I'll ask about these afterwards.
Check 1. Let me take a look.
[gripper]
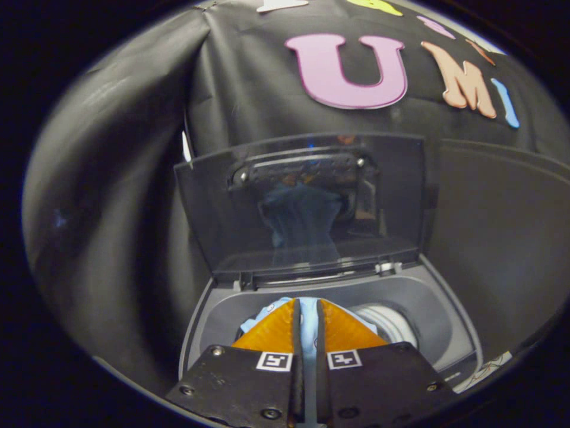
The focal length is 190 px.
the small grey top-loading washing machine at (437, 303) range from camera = 16.1 cm.
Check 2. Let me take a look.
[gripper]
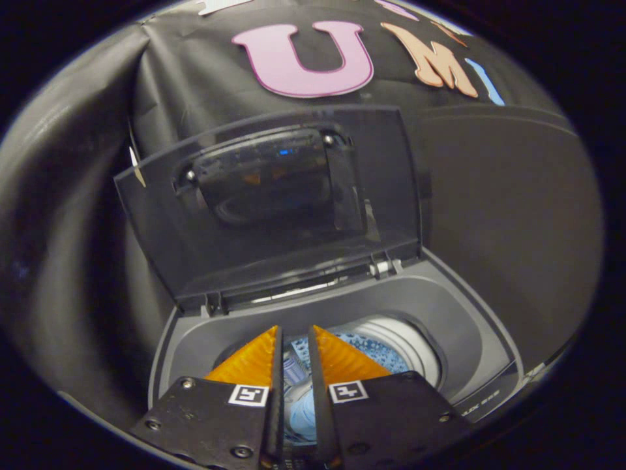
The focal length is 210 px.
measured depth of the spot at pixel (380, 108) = 19.7 cm.
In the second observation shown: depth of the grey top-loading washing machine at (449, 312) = 17.4 cm.
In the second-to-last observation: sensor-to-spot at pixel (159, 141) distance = 30.8 cm.
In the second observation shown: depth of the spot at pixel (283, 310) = 23.3 cm.
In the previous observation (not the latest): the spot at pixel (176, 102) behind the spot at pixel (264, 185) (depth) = 7.6 cm.
